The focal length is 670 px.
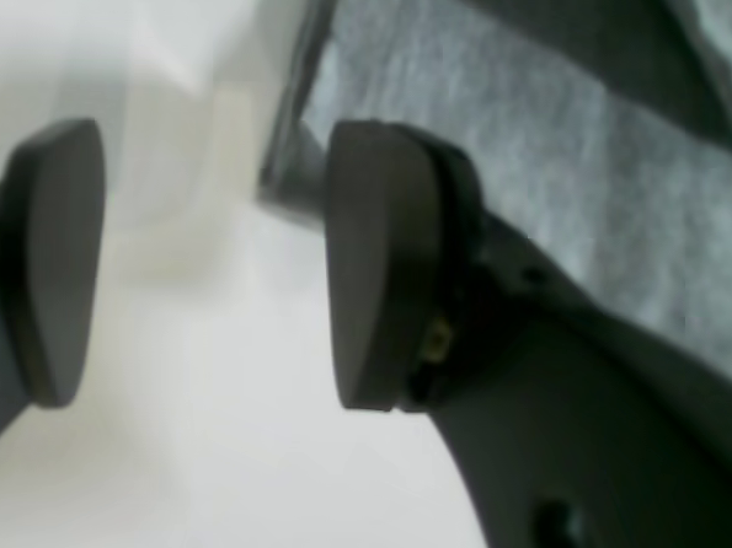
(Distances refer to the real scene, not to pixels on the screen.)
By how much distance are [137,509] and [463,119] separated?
4.05 inches

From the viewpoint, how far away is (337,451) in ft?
0.43

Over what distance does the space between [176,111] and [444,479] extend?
0.09m

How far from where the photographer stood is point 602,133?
0.16m

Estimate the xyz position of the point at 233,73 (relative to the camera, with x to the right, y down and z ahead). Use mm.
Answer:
(-28, -42, 135)

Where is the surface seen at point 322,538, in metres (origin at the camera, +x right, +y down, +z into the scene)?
(-0.009, 0.049, 0.129)

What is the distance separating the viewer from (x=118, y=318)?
122 mm

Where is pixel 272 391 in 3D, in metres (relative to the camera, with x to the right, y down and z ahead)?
(-0.018, 0.022, 0.130)

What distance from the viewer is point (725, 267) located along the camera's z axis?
0.17m

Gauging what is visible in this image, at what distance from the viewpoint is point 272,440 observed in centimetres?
12.9

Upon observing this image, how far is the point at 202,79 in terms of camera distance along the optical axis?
13.3cm

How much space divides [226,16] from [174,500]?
98 millimetres

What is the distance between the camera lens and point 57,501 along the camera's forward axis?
0.377 ft

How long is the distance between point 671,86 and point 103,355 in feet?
0.47

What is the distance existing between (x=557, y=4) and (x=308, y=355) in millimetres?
100

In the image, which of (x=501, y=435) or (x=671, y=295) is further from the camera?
(x=671, y=295)

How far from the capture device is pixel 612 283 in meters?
0.16

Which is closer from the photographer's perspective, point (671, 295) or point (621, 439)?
point (621, 439)

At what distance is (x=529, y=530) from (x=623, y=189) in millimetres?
100

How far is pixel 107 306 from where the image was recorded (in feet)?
0.40
